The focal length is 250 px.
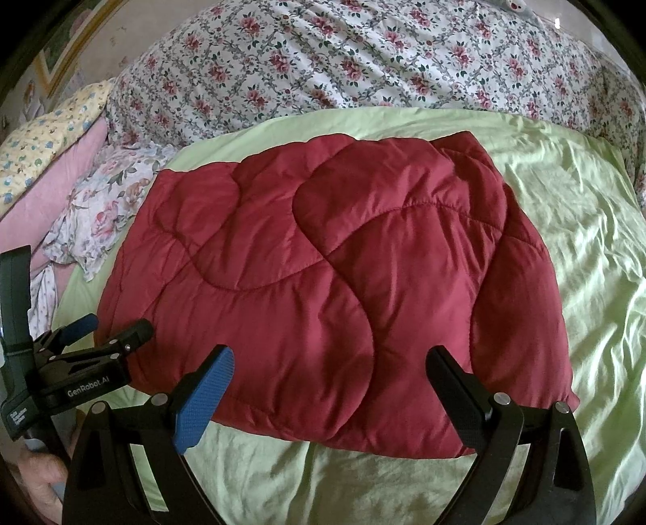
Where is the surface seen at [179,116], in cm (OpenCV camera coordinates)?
(-38.0, -40.9, 45.2)

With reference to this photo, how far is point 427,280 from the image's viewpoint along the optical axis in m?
0.142

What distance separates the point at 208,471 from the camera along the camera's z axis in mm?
178

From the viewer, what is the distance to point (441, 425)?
0.108m

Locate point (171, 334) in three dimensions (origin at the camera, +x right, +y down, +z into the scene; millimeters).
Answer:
(-119, 45, 159)

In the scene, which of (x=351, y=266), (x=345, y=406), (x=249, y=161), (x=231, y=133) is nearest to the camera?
(x=345, y=406)

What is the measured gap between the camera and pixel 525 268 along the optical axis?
0.131 m

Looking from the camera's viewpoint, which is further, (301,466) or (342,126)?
(342,126)

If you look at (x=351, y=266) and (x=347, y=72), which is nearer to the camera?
(x=351, y=266)

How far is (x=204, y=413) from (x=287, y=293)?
94 millimetres

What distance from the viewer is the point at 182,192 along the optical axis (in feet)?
0.844

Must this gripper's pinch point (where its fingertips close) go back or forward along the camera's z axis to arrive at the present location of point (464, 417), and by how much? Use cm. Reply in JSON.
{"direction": "back", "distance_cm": 6.4}

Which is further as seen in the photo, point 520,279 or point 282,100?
point 282,100

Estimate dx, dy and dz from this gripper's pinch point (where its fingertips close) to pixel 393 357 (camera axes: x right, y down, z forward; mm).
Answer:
(34, 8, -2)

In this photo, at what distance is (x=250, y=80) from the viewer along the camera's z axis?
0.392 meters

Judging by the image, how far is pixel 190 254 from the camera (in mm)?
205

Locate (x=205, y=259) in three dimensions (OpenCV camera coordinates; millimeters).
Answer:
(-103, -15, 192)

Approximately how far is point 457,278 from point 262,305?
0.125 metres

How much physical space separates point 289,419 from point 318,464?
0.093 meters

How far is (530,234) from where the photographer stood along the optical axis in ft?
0.465

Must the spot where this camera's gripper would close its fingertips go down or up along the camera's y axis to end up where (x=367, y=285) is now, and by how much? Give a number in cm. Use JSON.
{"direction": "up", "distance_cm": 3.1}

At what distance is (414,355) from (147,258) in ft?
0.874

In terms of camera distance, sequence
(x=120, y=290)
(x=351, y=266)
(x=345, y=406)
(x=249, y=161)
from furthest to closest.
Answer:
(x=249, y=161)
(x=120, y=290)
(x=351, y=266)
(x=345, y=406)

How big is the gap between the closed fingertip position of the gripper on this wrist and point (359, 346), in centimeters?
1.8

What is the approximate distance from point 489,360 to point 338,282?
10.7 cm

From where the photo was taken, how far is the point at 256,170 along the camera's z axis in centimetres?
25.3

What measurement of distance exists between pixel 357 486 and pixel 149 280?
26.4 centimetres
